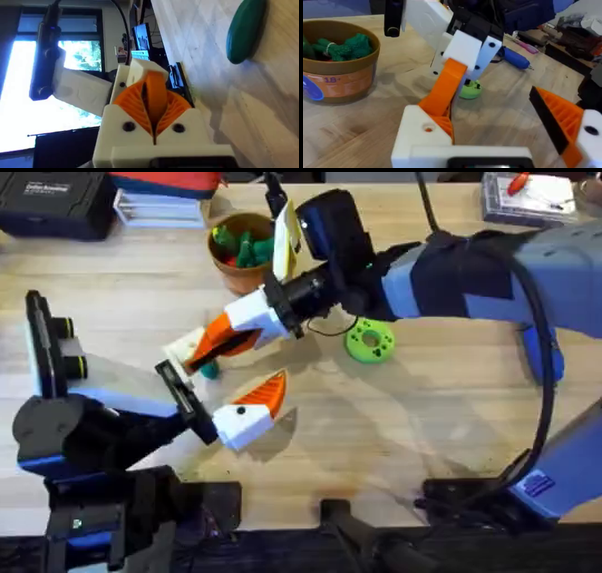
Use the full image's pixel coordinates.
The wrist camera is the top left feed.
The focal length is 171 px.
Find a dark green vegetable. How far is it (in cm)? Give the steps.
Pixel: (245, 29)
Edge pixels: (230, 24), (259, 35)
Span in pixels = √((259 − 230)² + (35 − 24)²) = 31 px
Actual span ≈ 4.0 cm
Distance from the camera = focal length × actual span ÷ span in pixels = 171 × 4.0 ÷ 31 = 22.1 cm
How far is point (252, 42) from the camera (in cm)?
22.1
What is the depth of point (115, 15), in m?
3.091
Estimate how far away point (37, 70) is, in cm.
26.3
